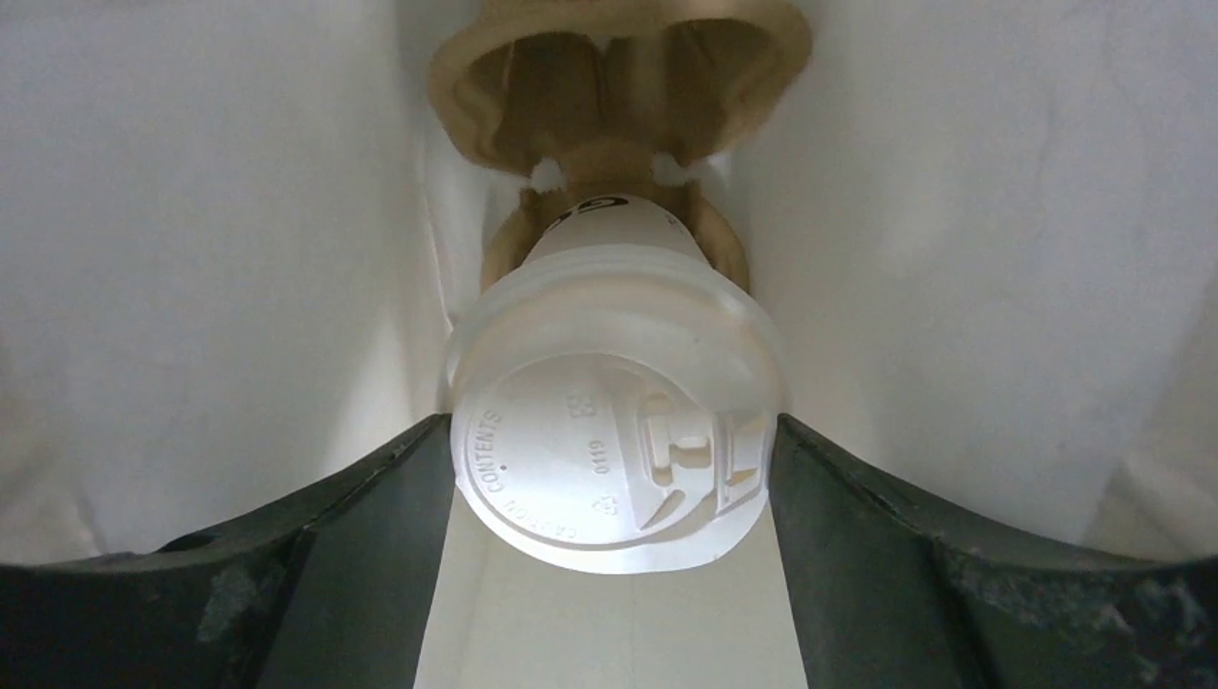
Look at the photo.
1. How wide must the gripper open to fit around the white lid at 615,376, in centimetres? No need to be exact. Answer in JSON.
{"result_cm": 8}
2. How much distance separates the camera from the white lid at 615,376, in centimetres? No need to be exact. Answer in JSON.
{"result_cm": 13}
